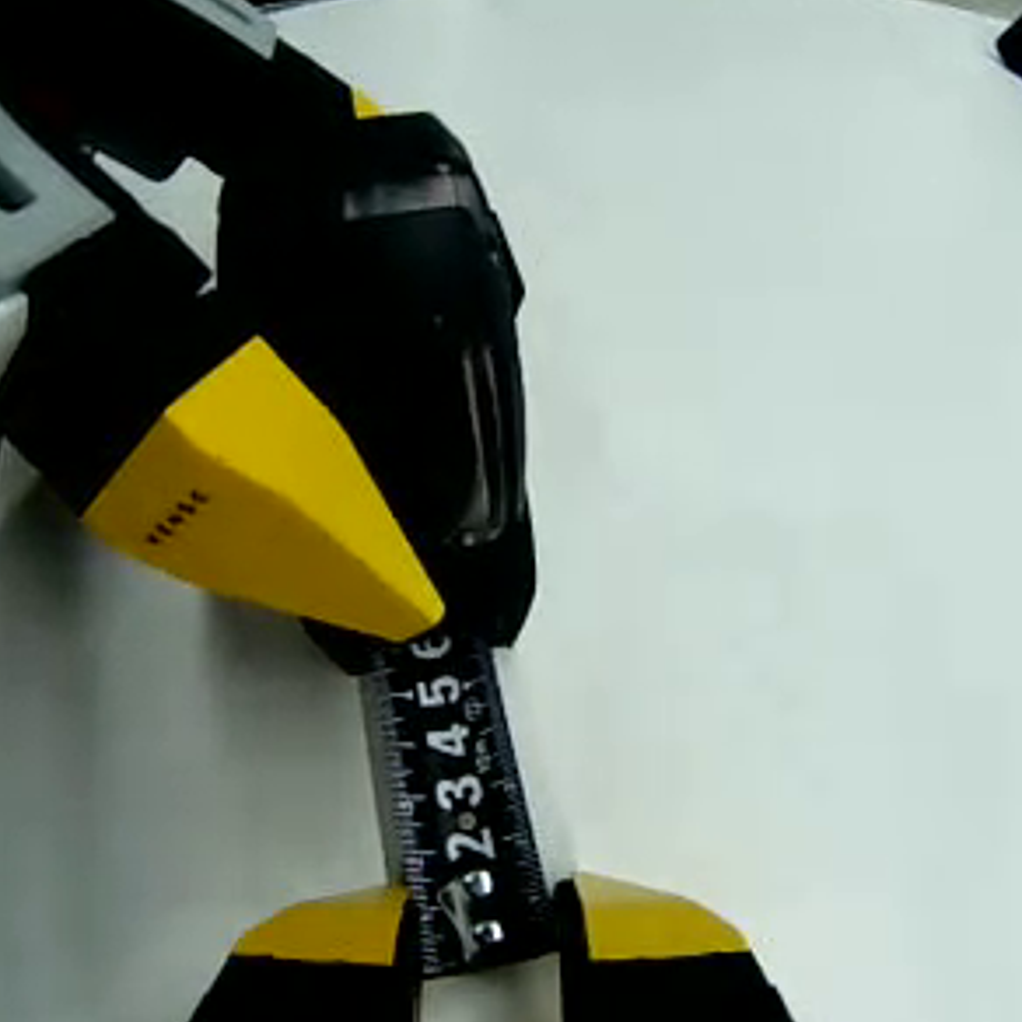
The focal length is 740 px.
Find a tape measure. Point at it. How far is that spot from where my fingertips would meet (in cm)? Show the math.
Where the fingertips would meet: pixel (496, 877), depth ~ 12.5 cm
Tape measure: pixel (453, 796), depth ~ 12.2 cm
Forward = object depth - fingertip depth = 12.2 - 12.5 = -0.3 cm
Right of the fingertips ~ -0.8 cm
Down from the fingertips ~ -1.8 cm
Straight-line distance = sqrt(forward**2 + right**2 + down**2) = sqrt((-0.3)**2 + (-0.8)**2 + (-1.8)**2) = 2.0 cm
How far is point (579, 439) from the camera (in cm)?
17.9
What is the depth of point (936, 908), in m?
0.118
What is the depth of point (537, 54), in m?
0.296
